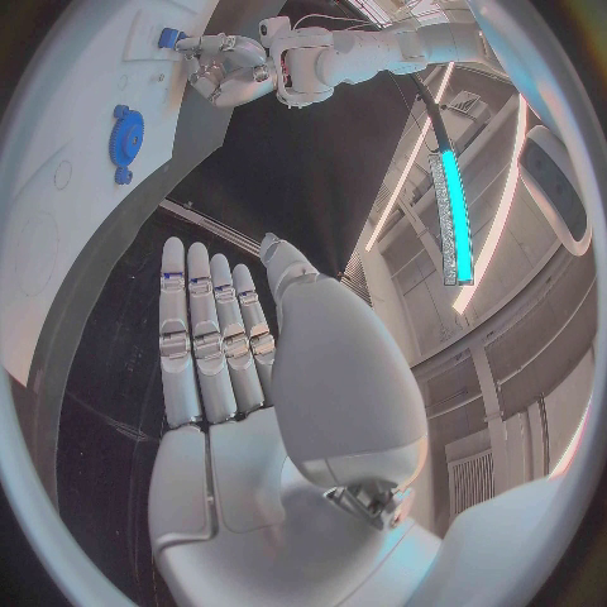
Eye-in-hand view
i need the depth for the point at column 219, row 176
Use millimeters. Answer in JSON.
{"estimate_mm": 748}
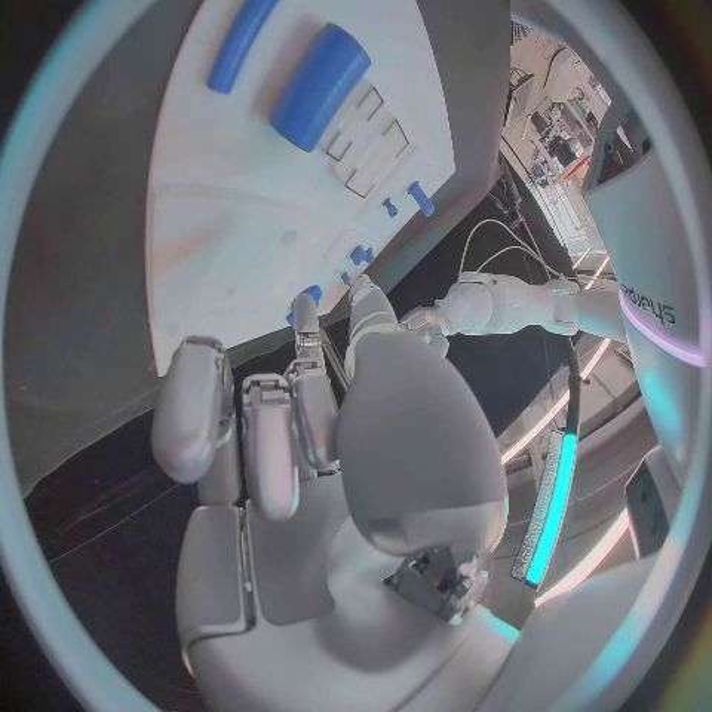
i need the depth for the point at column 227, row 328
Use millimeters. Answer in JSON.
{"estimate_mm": 254}
